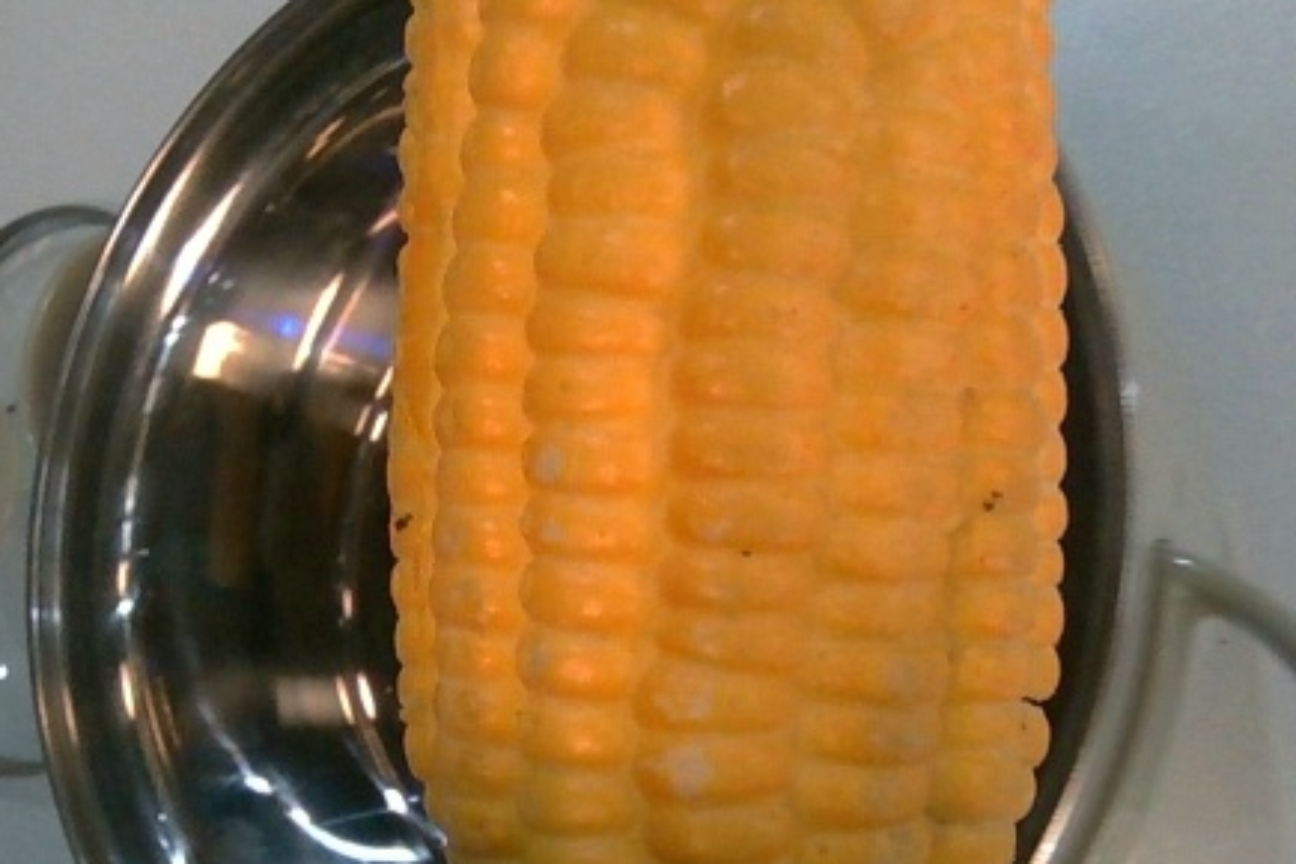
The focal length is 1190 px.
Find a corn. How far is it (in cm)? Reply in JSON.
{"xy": [734, 531], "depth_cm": 6.7}
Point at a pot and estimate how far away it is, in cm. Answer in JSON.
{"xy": [129, 743], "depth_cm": 28.0}
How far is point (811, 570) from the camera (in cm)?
6.7
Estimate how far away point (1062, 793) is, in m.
0.17
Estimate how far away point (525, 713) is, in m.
0.07
